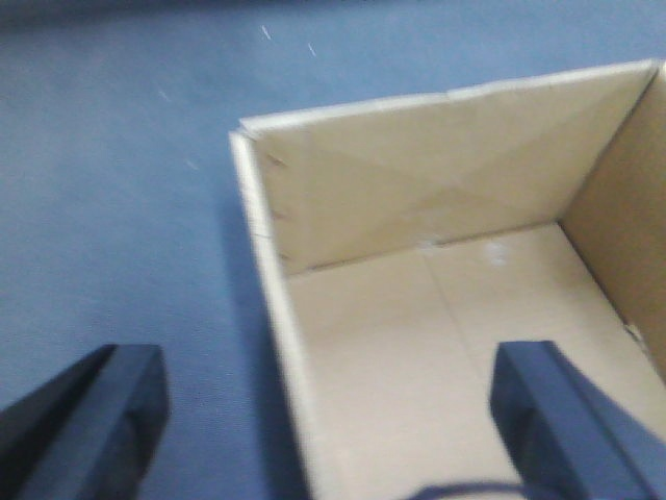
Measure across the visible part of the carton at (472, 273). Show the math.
Physical size ≈ 28.5 cm
Edge pixels: (446, 92), (502, 479)
Size in the image = √((502 − 446)² + (479 − 92)²) = 391 px
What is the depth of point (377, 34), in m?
0.713
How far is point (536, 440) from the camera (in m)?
0.086
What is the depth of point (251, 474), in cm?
39.8
